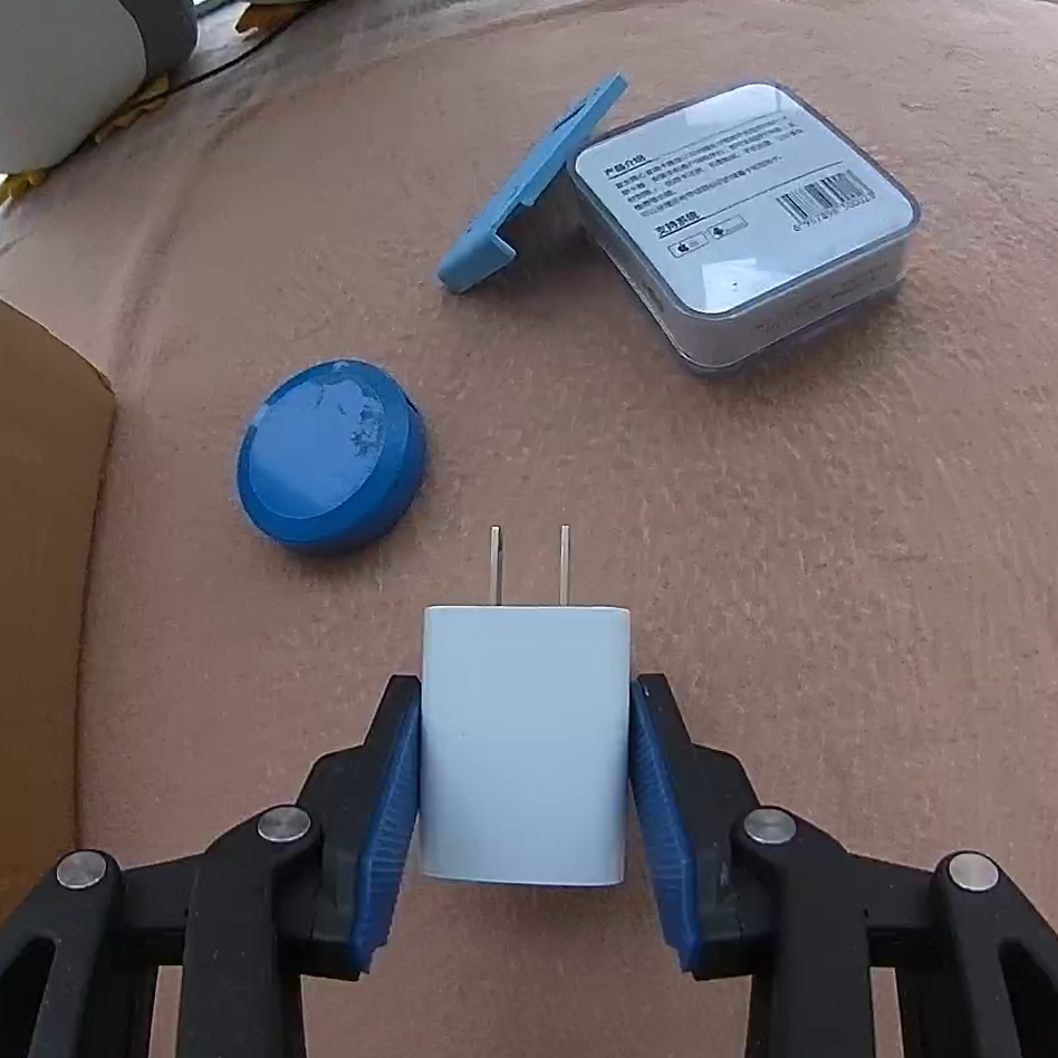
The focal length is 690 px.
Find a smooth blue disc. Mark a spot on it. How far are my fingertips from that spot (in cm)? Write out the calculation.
Where the fingertips would meet: at (531, 706), depth ≈ 12.9 cm
Smooth blue disc: at (332, 460), depth ≈ 16.0 cm
Forward = object depth - fingertip depth = 16.0 - 12.9 = 3.1 cm
Right of the fingertips ≈ -4.7 cm
Down from the fingertips ≈ -5.0 cm
Distance = √(forward² + right² + down²) = √(3.1² + (-4.7)² + (-5.0)²) = 7.5 cm
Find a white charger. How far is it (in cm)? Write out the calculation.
Position in the image: (523, 686)
Edge pixels: (422, 703), (627, 707)
Apparent size = √((627 - 422)² + (707 - 703)²) = 205 px
True size ≈ 3.4 cm
Distance = focal length × true size / apparent size = 690 × 3.4 / 205 = 11.4 cm
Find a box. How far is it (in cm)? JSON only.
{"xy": [747, 223], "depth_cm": 14.2}
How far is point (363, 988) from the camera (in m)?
0.128
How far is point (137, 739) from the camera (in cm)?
16.4
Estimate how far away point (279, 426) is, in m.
0.167
